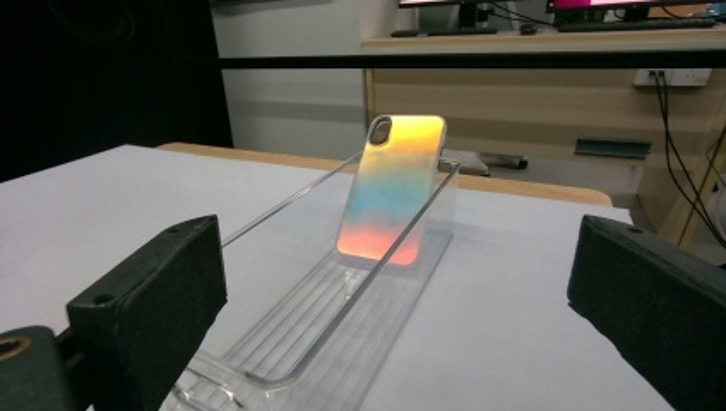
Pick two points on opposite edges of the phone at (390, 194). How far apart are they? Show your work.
Real size: about 13.6 cm
Edge pixels: (372, 257), (413, 117)
Size in the image = sqrt((413 - 372)^2 + (257 - 117)^2) = 146 px
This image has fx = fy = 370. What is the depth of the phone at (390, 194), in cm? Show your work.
Depth = focal length * real size / size in the image = 370 * 13.6 / 146 = 34.5 cm
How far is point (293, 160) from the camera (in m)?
0.644
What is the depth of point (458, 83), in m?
1.363
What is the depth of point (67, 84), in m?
1.207
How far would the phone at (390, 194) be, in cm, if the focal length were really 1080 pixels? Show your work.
Depth = focal length * real size / size in the image = 1080 * 13.6 / 146 = 100.6 cm
